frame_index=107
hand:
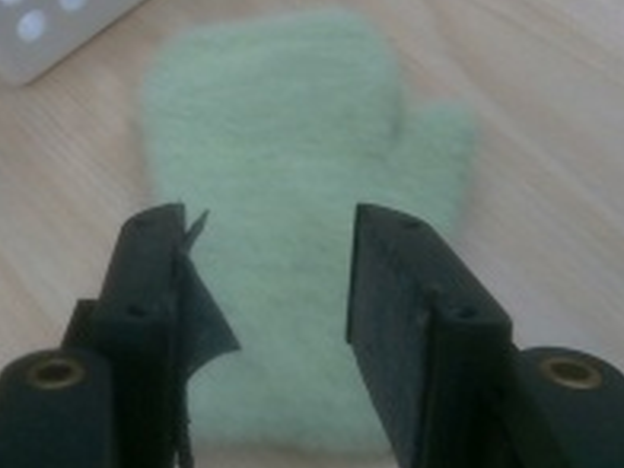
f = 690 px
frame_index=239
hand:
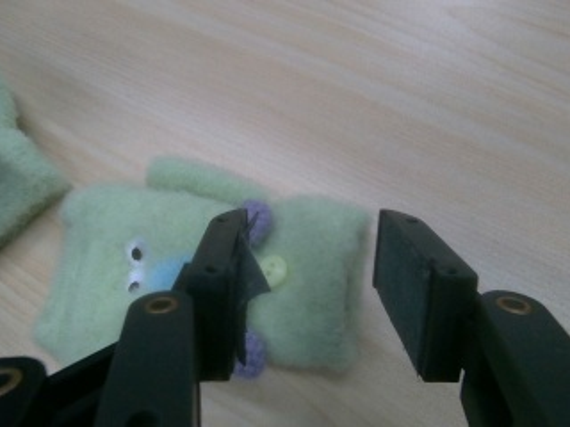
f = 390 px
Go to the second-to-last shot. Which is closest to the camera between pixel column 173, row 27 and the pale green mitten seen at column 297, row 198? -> The pale green mitten seen at column 297, row 198.
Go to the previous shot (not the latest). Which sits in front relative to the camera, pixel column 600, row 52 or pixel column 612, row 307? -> Pixel column 612, row 307.
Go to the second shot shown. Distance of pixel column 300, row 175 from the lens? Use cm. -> 16.1 cm.
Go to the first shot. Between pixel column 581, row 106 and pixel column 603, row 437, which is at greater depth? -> Pixel column 581, row 106.
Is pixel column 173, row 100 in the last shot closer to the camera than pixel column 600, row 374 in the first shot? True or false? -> False.
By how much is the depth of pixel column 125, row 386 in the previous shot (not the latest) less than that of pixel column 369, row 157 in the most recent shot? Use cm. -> 8.7 cm.
